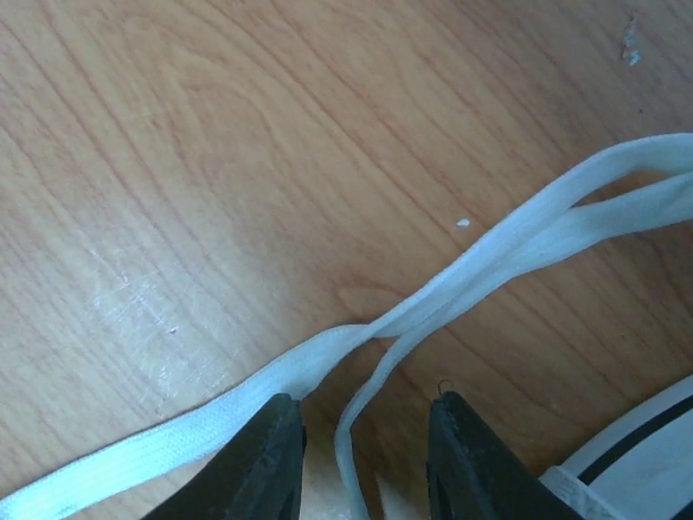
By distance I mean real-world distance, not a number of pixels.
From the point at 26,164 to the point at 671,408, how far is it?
0.472ft

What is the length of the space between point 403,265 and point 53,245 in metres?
0.08

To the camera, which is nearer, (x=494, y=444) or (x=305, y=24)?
(x=494, y=444)

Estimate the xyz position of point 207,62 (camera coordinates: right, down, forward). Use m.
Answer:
(-0.029, -0.042, 0.097)

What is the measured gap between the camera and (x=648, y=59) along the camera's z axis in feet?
0.31

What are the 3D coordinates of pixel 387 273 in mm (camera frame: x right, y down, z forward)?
(9, 3, 99)

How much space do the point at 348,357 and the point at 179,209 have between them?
4.8cm

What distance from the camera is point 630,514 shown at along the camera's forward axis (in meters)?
0.08

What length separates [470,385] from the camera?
0.10m

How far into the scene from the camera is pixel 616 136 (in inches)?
3.72

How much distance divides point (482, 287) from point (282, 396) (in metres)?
0.05

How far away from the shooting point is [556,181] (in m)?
0.09

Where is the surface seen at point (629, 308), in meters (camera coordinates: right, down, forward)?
(0.061, 0.010, 0.097)

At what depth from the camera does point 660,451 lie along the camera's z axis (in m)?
0.08

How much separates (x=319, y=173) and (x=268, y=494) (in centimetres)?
6.1

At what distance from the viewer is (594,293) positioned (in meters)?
0.10

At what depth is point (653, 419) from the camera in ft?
0.30

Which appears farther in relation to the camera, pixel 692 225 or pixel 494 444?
pixel 692 225

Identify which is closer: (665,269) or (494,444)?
(494,444)

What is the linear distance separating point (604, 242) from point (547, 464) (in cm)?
5.0

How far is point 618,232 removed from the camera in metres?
0.10
